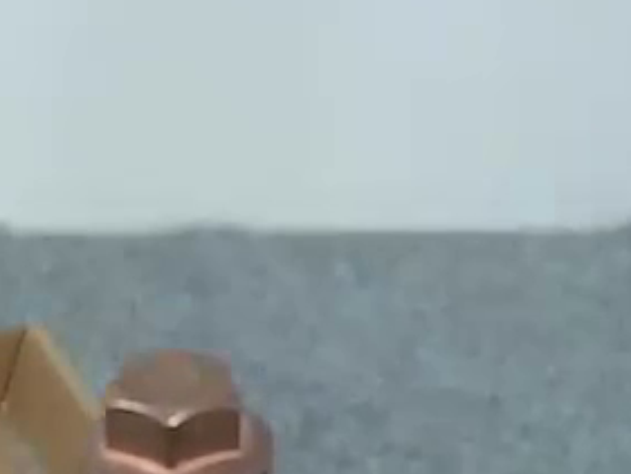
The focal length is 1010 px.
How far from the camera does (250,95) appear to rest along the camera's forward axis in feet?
1.661

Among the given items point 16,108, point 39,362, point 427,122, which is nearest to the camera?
point 39,362

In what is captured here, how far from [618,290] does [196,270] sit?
0.270m

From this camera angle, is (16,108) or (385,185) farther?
(385,185)

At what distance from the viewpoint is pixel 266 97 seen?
1.680ft

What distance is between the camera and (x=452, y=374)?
49.3cm

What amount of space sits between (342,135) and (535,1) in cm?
12.5

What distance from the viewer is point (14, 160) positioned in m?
0.467

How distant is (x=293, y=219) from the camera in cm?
56.6

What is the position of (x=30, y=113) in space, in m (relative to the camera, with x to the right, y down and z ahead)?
(-0.128, -0.055, 0.458)

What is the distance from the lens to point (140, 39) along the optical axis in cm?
46.3

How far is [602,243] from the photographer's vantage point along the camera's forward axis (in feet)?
2.202

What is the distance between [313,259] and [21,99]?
173 millimetres

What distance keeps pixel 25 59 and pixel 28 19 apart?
18mm

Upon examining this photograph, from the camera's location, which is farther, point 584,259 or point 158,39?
point 584,259

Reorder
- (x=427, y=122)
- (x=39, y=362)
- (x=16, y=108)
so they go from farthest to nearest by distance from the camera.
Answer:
(x=427, y=122) > (x=16, y=108) > (x=39, y=362)

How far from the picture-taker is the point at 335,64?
1.708 feet

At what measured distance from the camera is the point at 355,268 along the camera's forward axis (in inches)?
21.59

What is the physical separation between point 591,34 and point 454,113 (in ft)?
0.301

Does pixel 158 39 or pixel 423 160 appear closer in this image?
pixel 158 39

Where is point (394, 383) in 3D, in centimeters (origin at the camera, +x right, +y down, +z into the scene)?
(3.7, 6.8, 47.1)

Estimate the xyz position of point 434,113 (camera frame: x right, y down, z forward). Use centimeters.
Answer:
(6.5, -6.7, 57.2)

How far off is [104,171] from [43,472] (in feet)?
0.616
